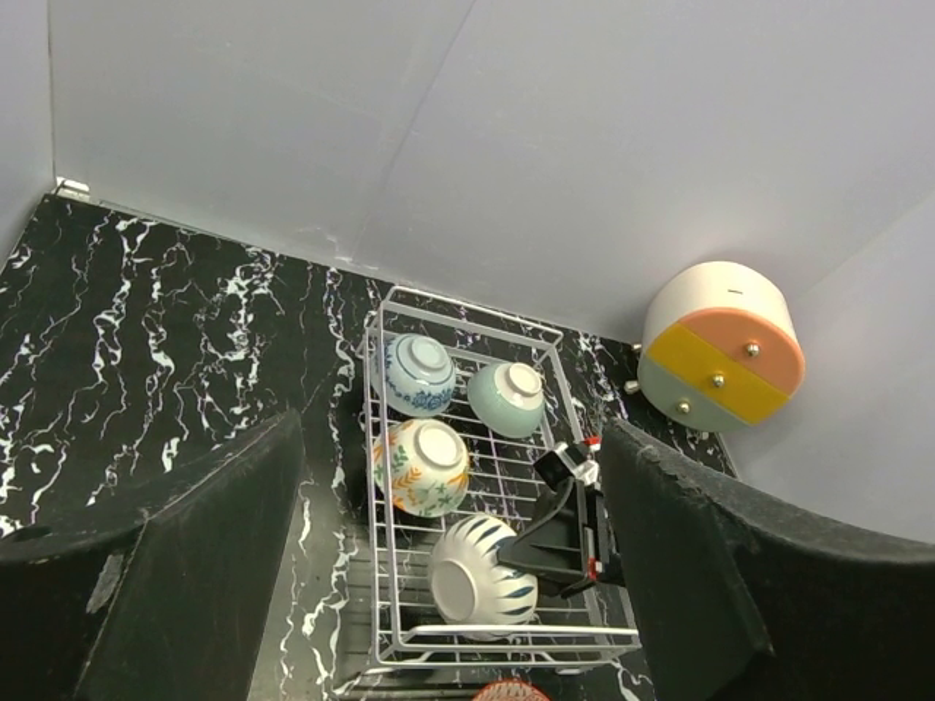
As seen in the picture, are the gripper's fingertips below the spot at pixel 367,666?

no

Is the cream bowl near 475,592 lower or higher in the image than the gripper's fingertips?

lower

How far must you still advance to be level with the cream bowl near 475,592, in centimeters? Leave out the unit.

7.9

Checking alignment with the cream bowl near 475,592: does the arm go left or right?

right

